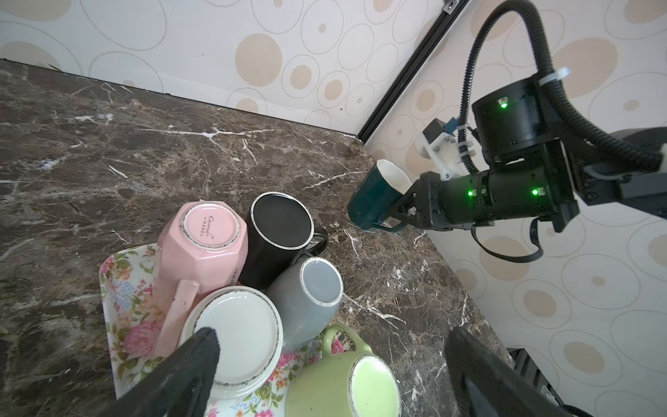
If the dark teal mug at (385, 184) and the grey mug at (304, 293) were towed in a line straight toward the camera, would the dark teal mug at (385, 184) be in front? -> no
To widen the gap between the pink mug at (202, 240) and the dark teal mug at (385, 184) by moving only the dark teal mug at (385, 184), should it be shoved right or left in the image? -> right
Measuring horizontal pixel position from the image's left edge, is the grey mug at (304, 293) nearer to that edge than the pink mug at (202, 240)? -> no
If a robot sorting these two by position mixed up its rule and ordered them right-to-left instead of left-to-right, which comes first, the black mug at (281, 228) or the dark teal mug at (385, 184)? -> the dark teal mug
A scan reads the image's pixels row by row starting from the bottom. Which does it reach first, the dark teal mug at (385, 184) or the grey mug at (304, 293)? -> the grey mug
